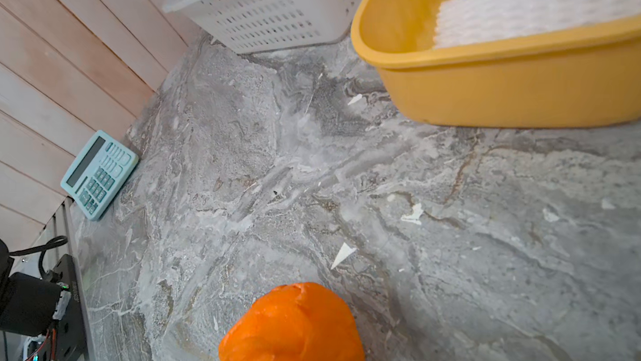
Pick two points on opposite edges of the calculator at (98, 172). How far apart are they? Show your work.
Real size ~ 11.6 cm
Endpoints: (77, 202), (119, 143)
Apparent size = sqrt((119 - 77)**2 + (202 - 143)**2) = 72 px
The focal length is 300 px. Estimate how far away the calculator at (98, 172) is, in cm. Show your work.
Depth = focal length * real size / apparent size = 300 * 11.6 / 72 = 48.3 cm
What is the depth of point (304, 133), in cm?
27.7
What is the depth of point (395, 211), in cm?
18.9
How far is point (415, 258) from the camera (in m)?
0.17
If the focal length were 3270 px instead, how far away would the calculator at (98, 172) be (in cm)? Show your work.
Depth = focal length * real size / apparent size = 3270 * 11.6 / 72 = 526.8 cm
